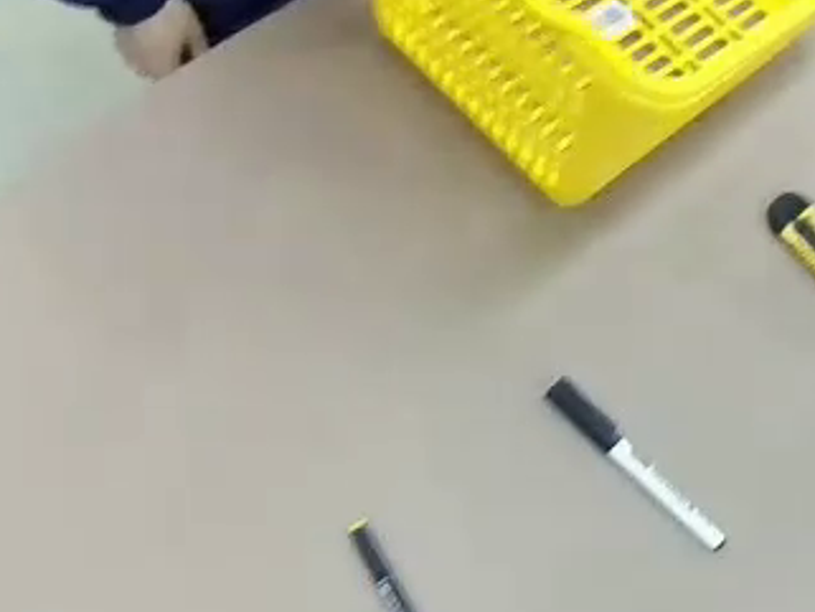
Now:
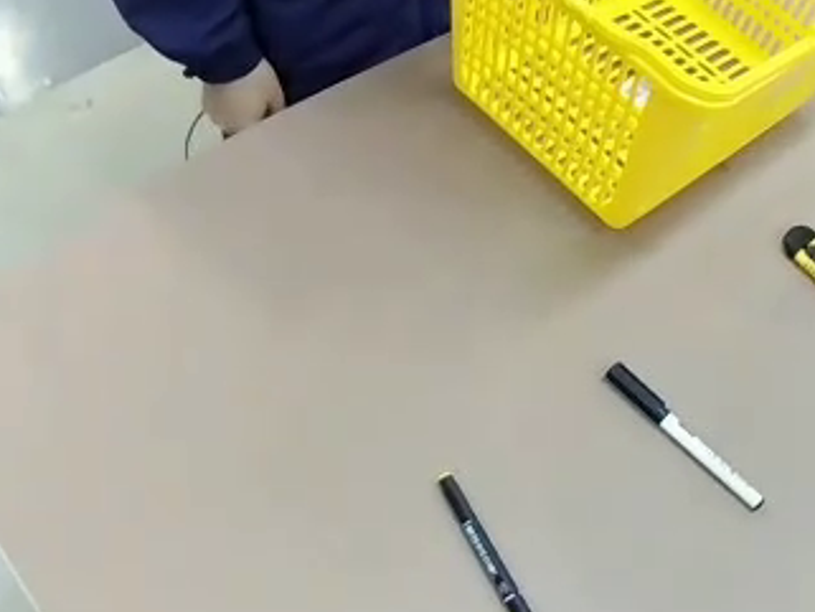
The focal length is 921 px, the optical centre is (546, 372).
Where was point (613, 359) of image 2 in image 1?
[557, 373]
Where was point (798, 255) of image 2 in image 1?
[785, 230]
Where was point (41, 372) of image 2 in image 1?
out of view
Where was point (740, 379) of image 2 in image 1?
[706, 390]
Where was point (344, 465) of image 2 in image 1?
[244, 515]
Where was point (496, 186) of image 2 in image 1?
[427, 155]
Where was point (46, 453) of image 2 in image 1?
out of view
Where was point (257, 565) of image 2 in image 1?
out of view
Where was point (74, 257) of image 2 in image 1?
out of view
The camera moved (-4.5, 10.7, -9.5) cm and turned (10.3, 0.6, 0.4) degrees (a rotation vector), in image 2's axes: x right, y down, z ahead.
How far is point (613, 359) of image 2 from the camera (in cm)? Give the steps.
Same point in image 1: (557, 373)
Lens distortion: small
With the camera's turn undone = (557, 373) rotated by (-10.3, -0.6, -0.4) degrees = (548, 540)
Disparity in y = 540 - 359 = 181 px
Pixels from centre = 540 - 372 = 168 px
Depth = (focal length * move down - pixels from centre * move ahead) / disparity = (921 * 10.7 - 168 * (-9.5)) / 181 = (9854.7 - (-1596)) / 181 = 11450.7 / 181 = 63.3 cm
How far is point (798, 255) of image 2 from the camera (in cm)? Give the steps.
Same point in image 1: (785, 230)
Lens distortion: small
With the camera's turn undone = (785, 230) rotated by (-10.3, -0.6, -0.4) degrees = (772, 395)
Disparity in y = 395 - 255 = 140 px
Pixels from centre = 395 - 372 = 23 px
Depth = (focal length * move down - pixels from centre * move ahead) / disparity = (921 * 10.7 - 23 * (-9.5)) / 140 = (9854.7 - (-218.5)) / 140 = 10073.2 / 140 = 72.0 cm
